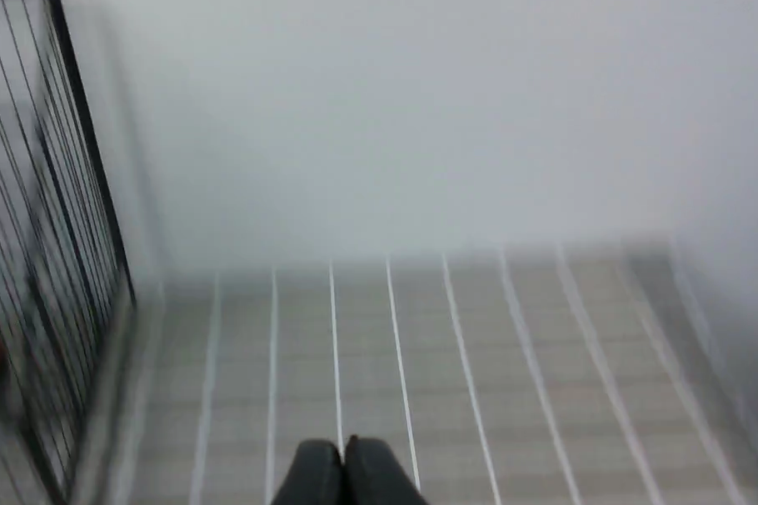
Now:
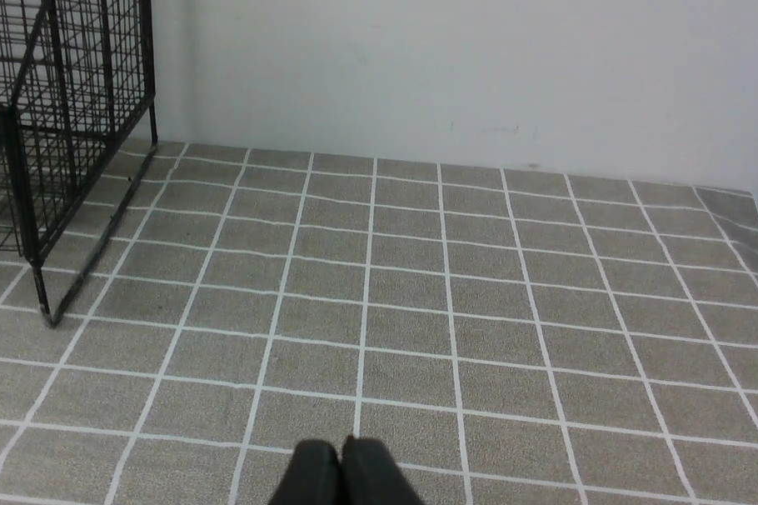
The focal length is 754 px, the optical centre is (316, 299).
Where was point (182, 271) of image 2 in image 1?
[184, 460]
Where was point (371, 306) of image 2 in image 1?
hidden
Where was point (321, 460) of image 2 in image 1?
on the gripper
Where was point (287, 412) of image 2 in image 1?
out of view
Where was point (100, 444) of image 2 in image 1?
out of view
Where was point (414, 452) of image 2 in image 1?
out of view
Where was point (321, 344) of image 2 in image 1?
out of view
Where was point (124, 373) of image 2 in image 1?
out of view
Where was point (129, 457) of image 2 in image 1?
out of view
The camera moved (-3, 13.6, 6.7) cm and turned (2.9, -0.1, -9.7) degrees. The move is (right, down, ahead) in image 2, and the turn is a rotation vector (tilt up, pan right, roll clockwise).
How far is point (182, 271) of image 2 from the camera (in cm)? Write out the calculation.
Match in image 1: (184, 460)
Lens distortion: small
Corrected for the turn = (184, 460) rotated by (-2.9, 0.1, 9.7) degrees = (155, 475)
Parallax in y = 475 − 271 = 204 px
Pixels from centre = 475 − 299 = 176 px
Depth = (focal length × move down − pixels from centre × move ahead) / parallax = (754 × 13.6 − 176 × 6.7) / 204 = (10254.4 − 1179.2) / 204 = 9075.2 / 204 = 44.5 cm
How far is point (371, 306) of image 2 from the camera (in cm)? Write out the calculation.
Match in image 1: hidden, so can't triangulate
Estimated depth ≈ 42.9 cm
